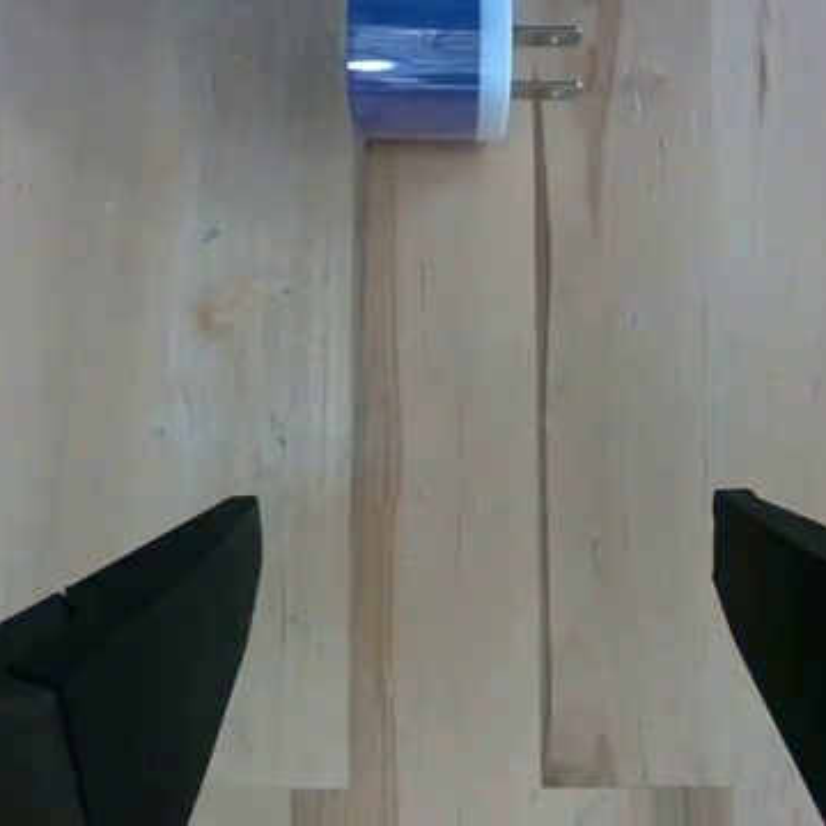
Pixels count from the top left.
Query: Looking at the image, does the blue plug adapter at pixel [425, 65] sit to the right of the end effector?
A. Yes B. No
Result: B. No
Query: how far in front of the tool tip is the blue plug adapter at pixel [425, 65], along the approach
A. 0.13 m B. 0.07 m
Result: B. 0.07 m
Query: In the tool frame, what's the up-or-down component of the offset to the blue plug adapter at pixel [425, 65] from the tool axis?
A. 0.07 m up B. 0.07 m down
Result: A. 0.07 m up
